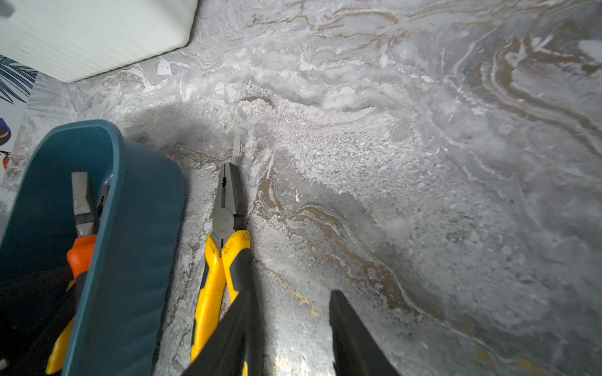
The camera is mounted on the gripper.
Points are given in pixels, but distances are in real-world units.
Q: Distance from the point at (50,46) to the point at (442,21)? Use a full sentence.
A: The Euclidean distance from the point at (442,21) to the point at (50,46) measures 43.4 centimetres.
Q: Distance from camera to the point at (122,227) minus distance to the point at (388,317): what is it? Use a full sentence.
A: The difference in camera distance, the point at (122,227) minus the point at (388,317), is 2.4 centimetres.
Q: From where this photo was taken, how far away is the point at (50,46)? Use a full sentence.
A: In this image, the depth of the point at (50,46) is roughly 26.9 centimetres.
Q: Checking: how far is the point at (385,332) from my camera right now? Use a full sentence.
A: Along the camera's viewing axis, the point at (385,332) is 11.5 centimetres out.
Q: Length of the straight line joining the point at (436,71) and the point at (78,104)? Use a full sentence.
A: In the real scene, the point at (436,71) and the point at (78,104) are separated by 49.1 centimetres, point to point.
